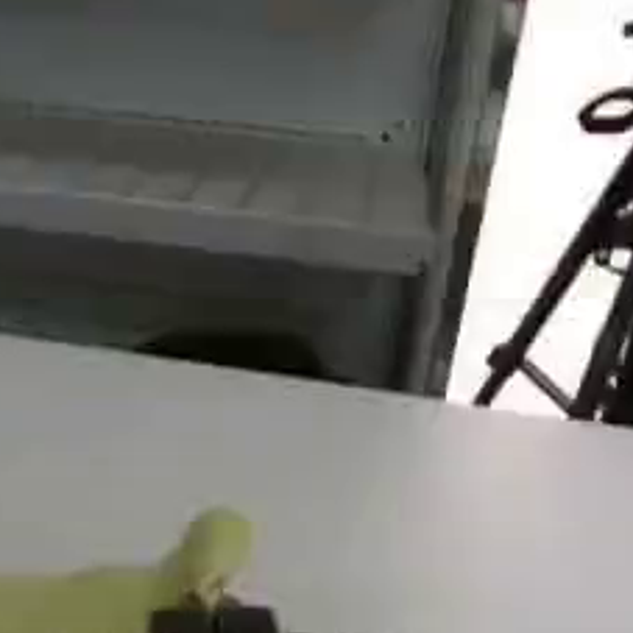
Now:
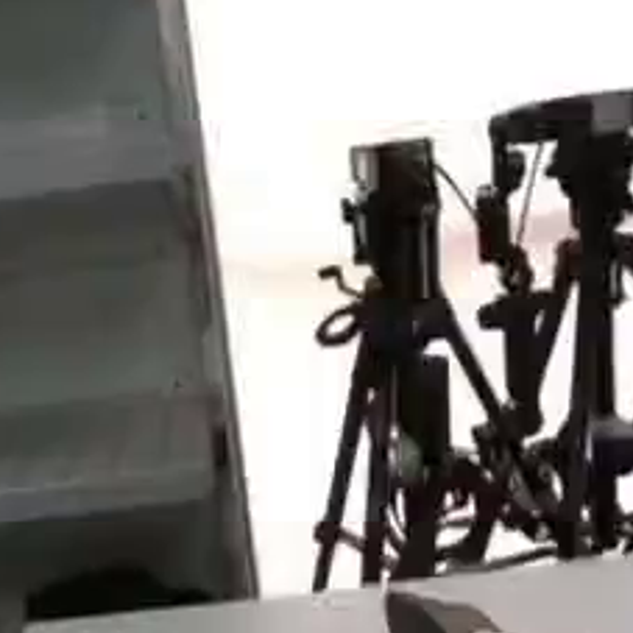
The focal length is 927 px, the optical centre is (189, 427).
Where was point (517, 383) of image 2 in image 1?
out of view
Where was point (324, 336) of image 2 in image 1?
[589, 119]
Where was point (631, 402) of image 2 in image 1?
out of view
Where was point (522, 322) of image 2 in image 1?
out of view
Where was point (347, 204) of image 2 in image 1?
out of view
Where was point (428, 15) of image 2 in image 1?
out of view
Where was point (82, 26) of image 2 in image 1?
out of view
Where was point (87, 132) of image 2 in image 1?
out of view
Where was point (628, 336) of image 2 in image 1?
out of view
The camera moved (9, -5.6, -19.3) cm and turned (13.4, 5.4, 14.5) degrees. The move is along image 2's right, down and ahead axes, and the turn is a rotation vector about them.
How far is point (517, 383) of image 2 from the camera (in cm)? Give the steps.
Same point in image 1: out of view, so can't triangulate
Depth by eye: about 117.2 cm
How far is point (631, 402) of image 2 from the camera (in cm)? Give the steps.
Same point in image 1: out of view, so can't triangulate
Depth by eye: about 127.8 cm
